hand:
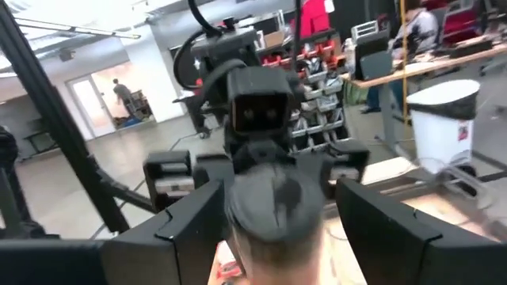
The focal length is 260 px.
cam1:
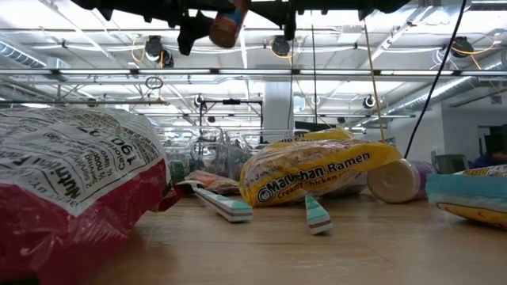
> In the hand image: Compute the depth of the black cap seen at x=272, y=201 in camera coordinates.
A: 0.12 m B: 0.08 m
A: 0.12 m
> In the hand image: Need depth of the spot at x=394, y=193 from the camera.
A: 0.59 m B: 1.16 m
A: 0.59 m
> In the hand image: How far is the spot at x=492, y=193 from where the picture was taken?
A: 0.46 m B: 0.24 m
A: 0.46 m
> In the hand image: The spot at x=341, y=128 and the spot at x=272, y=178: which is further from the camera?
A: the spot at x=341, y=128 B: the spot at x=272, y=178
A: the spot at x=341, y=128
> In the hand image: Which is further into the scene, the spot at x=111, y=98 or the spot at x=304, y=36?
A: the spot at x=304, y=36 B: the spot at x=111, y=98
B: the spot at x=111, y=98
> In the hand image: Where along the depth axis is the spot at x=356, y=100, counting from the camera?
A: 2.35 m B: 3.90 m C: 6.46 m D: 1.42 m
B: 3.90 m
